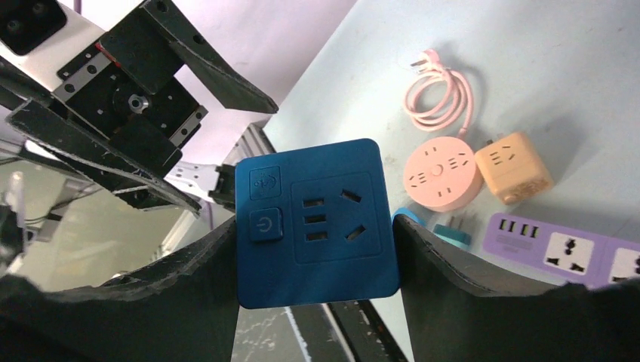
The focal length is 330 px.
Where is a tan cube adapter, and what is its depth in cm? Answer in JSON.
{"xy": [512, 167], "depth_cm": 34.4}
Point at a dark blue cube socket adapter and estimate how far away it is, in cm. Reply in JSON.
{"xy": [316, 246], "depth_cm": 11.5}
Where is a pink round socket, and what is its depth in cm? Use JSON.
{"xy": [443, 177], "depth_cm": 42.6}
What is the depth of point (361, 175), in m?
0.123
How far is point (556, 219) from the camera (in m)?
0.350
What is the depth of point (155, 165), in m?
0.266
